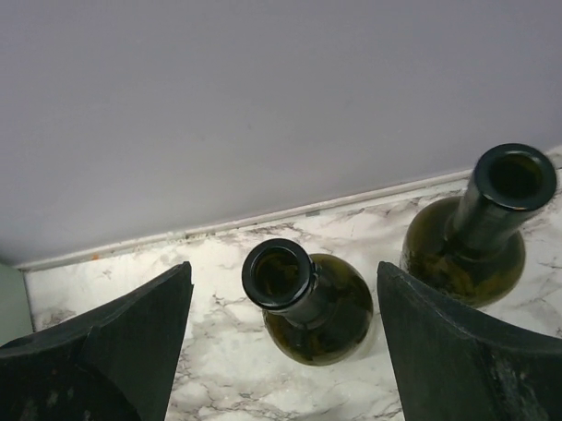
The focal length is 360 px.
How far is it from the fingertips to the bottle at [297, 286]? 1 centimetre
